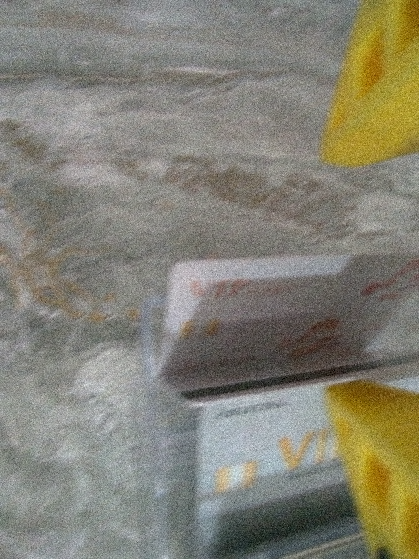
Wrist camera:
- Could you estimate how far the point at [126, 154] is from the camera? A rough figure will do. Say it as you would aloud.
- nineteen centimetres
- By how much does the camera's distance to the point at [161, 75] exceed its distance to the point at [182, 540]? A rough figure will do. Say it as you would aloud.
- ten centimetres
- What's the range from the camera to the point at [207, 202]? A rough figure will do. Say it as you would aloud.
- nineteen centimetres
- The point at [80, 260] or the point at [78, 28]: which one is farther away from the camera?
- the point at [78, 28]
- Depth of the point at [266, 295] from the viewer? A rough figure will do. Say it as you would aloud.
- nine centimetres
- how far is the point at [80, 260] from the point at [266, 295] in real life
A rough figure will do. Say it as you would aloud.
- ten centimetres
